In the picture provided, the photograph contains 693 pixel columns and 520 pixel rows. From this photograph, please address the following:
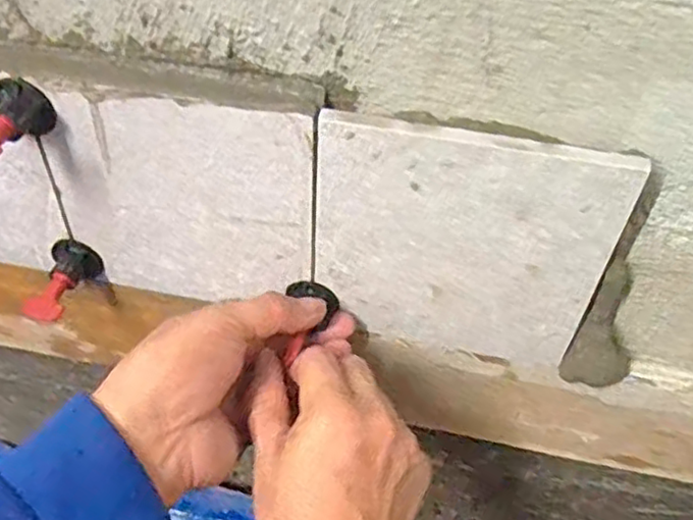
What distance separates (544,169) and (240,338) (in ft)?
0.545

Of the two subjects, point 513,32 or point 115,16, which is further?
point 115,16

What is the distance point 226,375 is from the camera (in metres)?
0.326

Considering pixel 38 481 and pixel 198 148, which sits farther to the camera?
pixel 198 148

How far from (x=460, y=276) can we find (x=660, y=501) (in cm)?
30.7

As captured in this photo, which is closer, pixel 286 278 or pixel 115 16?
pixel 115 16

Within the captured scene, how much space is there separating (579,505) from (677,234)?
0.310 metres

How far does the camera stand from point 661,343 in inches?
15.89

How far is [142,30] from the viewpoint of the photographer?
0.317m

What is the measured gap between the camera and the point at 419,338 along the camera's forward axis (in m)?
0.411

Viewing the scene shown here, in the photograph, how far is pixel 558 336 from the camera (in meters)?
0.385

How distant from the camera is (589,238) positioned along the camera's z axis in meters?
0.330

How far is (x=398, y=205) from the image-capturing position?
34.1 centimetres

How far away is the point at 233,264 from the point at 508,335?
16.6 cm

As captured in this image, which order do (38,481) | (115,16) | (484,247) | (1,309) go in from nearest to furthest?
(38,481) < (115,16) < (484,247) < (1,309)

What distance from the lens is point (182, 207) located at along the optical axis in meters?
0.373

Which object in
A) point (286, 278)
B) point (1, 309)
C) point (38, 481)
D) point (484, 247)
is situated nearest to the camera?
point (38, 481)

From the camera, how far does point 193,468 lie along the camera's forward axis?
310 millimetres

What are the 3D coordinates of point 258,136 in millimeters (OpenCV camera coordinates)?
(-43, -60, 325)

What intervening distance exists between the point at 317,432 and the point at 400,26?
0.622 feet

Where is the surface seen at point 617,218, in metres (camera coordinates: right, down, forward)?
(0.126, -0.019, 0.317)

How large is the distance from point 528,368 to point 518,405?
1.74 inches

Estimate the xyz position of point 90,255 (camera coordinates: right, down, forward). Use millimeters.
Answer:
(-161, -3, 419)
